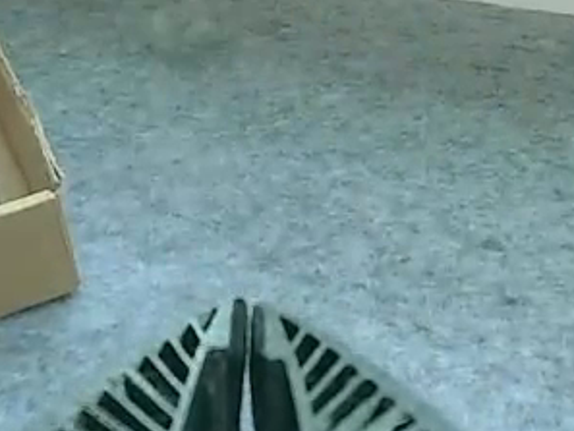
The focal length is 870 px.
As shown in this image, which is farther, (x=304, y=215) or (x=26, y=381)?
(x=304, y=215)

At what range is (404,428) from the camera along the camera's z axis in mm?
102

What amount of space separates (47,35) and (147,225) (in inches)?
6.46

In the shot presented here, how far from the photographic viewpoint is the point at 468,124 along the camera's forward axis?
0.355 metres

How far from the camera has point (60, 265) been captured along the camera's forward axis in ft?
0.910

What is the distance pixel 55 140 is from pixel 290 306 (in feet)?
0.458

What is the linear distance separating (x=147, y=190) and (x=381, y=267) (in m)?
0.096

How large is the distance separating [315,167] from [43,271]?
113 millimetres

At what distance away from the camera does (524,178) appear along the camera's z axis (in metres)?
0.327

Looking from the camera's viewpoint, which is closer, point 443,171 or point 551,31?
point 443,171

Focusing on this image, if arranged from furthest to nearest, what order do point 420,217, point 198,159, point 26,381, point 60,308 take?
point 198,159 > point 420,217 > point 60,308 > point 26,381

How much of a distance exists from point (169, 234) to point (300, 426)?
211 mm

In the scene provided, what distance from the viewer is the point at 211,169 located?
34.0cm

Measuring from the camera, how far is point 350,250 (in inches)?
11.80

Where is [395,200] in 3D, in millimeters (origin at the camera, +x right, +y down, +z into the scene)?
(40, -6, 320)

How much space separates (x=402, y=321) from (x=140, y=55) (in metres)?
0.207

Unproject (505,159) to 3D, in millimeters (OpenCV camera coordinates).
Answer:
(85, -22, 336)

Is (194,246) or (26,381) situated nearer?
(26,381)

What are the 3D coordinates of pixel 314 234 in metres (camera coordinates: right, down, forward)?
(0.010, 0.007, 0.307)

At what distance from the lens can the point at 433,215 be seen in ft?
1.022

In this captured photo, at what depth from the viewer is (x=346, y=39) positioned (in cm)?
41.6

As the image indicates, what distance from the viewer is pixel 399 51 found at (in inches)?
15.96

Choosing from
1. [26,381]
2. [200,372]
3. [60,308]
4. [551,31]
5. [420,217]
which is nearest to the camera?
[200,372]
